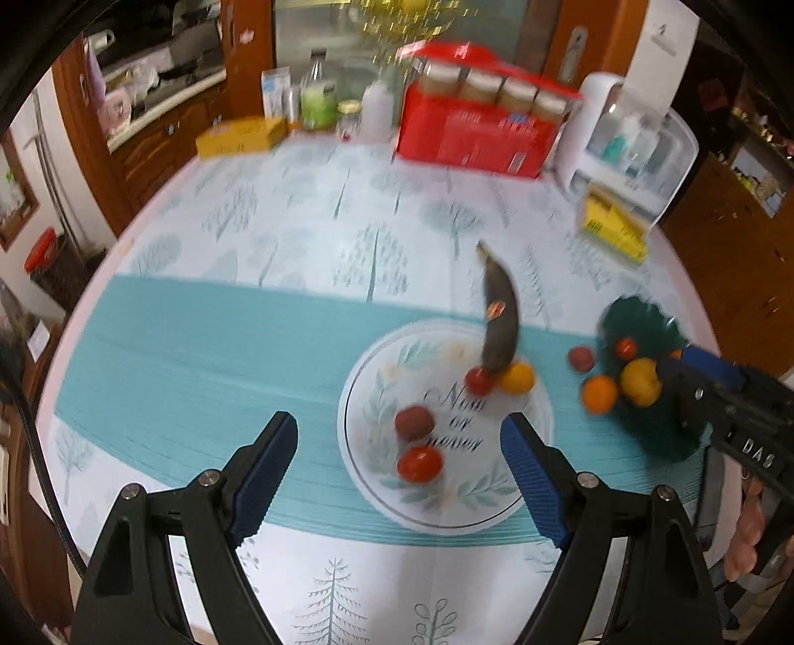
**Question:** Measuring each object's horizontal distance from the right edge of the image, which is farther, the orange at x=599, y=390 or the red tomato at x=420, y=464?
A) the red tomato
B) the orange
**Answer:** A

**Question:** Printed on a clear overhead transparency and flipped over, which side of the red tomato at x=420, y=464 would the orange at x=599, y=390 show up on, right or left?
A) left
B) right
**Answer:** A

